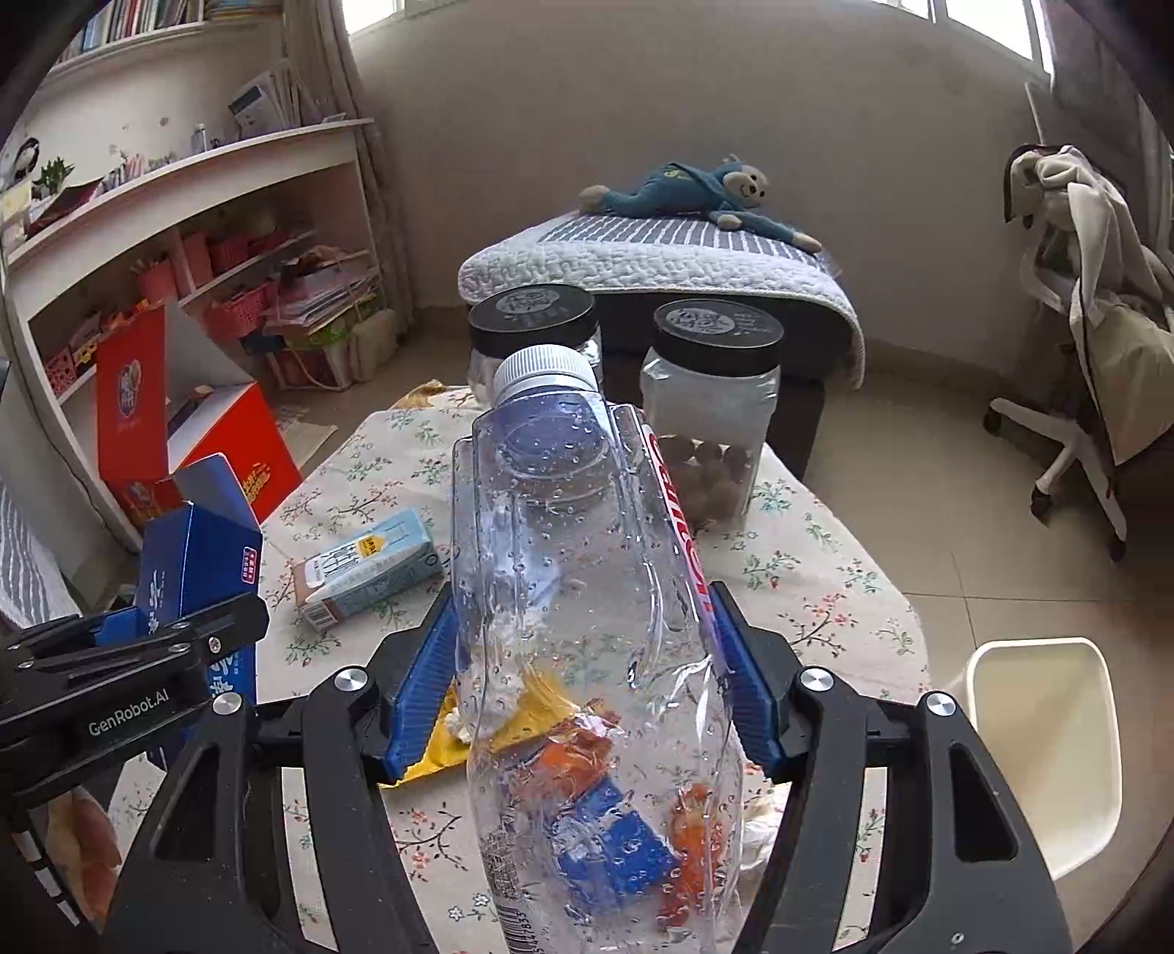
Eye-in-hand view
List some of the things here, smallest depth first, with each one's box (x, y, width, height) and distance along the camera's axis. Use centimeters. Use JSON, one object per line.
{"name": "yellow plastic wrapper", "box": [397, 669, 180, 115], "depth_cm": 8.0}
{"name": "jar with black lid", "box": [641, 299, 143, 232], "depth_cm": 27.0}
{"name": "jar with black lid", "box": [468, 283, 134, 122], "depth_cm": 28.7}
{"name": "blue monkey plush toy", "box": [580, 156, 243, 98], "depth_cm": 69.3}
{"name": "pink plastic basket", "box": [204, 281, 69, 60], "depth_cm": 89.3}

